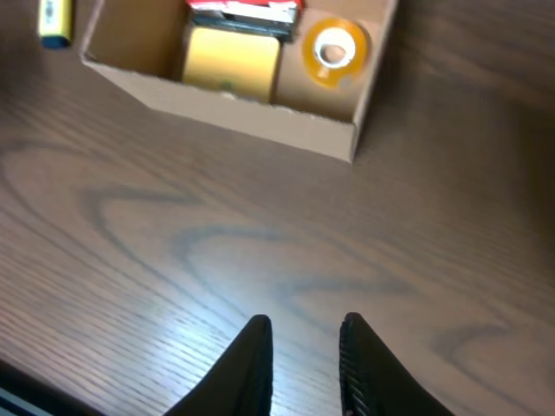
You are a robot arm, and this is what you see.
So how far away from us is pixel 180,210 in this picture in cm? Answer: 33.8
How far does pixel 317,247 sit from pixel 219,289 in cm? Answer: 9.1
is pixel 127,272 behind pixel 459,305 depth-wise
(Y/N) Answer: Y
Depth-wise, how much farther is pixel 131,214 than pixel 459,232 in cm? Answer: 4.6
